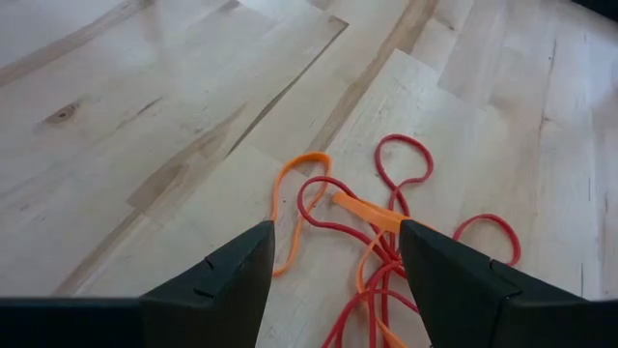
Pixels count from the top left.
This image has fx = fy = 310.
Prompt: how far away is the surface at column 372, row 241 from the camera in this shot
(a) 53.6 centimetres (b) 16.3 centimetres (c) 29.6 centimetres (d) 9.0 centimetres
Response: b

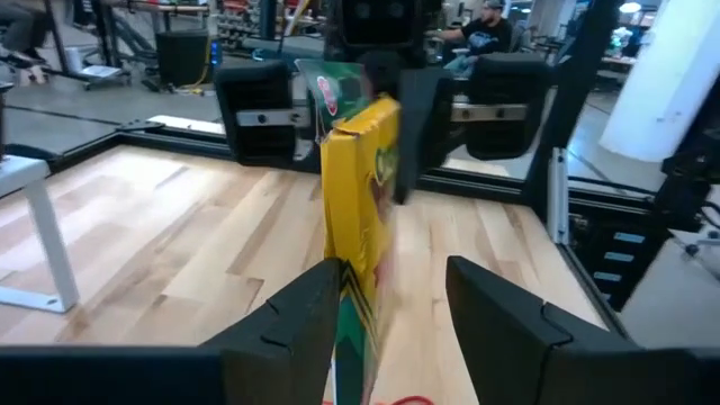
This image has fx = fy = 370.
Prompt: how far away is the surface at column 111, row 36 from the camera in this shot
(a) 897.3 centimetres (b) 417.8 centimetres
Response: b

